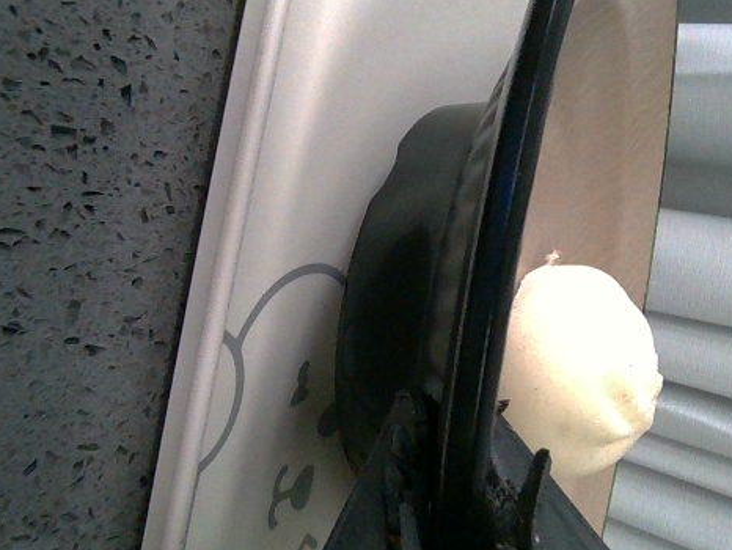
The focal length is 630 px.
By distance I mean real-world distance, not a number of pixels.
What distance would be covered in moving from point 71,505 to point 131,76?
7.1 cm

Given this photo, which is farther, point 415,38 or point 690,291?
point 690,291

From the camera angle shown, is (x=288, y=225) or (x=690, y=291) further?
(x=690, y=291)

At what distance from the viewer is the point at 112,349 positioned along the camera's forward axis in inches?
4.15

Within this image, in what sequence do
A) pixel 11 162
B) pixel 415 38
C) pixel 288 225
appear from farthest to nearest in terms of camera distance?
pixel 415 38 → pixel 288 225 → pixel 11 162

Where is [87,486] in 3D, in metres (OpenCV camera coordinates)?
(-0.047, 0.036, 0.107)

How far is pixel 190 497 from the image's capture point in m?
0.115

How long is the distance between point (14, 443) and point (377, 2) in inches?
4.47

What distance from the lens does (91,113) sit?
0.309 ft

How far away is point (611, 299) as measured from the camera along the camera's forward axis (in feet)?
0.499

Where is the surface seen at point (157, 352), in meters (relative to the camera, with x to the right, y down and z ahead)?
(-0.038, 0.014, 0.113)

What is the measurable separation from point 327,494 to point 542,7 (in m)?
0.135

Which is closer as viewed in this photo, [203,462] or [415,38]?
[203,462]

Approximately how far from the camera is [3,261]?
8.8 cm

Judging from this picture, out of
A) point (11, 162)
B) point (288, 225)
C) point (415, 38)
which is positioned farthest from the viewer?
point (415, 38)

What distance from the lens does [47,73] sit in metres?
0.087

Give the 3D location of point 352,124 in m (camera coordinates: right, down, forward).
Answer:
(-0.003, -0.034, 0.141)

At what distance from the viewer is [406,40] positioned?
155 mm

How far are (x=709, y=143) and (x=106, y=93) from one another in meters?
0.359

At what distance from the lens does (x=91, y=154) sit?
0.313ft

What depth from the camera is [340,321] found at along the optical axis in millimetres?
149

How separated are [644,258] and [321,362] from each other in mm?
161

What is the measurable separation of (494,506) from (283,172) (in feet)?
0.250
